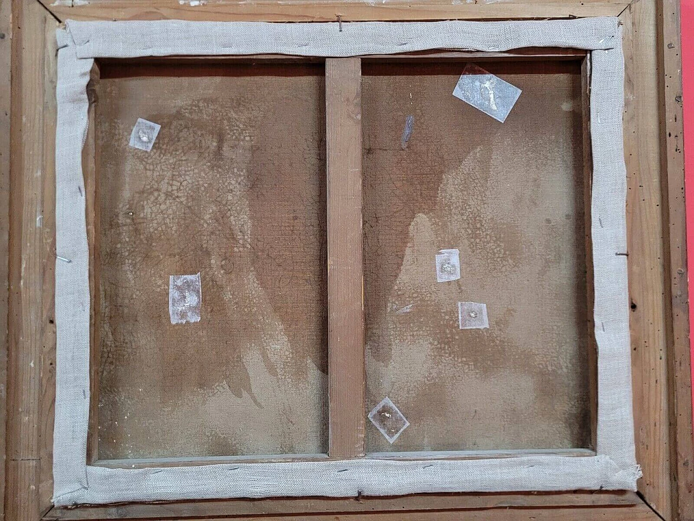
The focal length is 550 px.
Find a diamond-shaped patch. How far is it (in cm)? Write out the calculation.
Pixel: (389, 419)
Opposite edges: (378, 404), (398, 436)
Apparent size = sqrt((398 - 378)**2 + (436 - 404)**2) = 38 px
True size ~ 4.2 cm
Distance from the camera = focal length * true size / apparent size = 550 * 4.2 / 38 = 60.8 cm
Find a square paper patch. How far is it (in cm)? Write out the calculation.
Pixel: (486, 91)
Opposite edges: (460, 77), (513, 107)
Apparent size = sqrt((513 - 460)**2 + (107 - 77)**2) = 61 px
True size ~ 7.0 cm
Distance from the camera = focal length * true size / apparent size = 550 * 7.0 / 61 = 63.1 cm
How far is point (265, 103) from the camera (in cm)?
62.3
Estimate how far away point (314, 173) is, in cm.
62.2
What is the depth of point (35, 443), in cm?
58.8
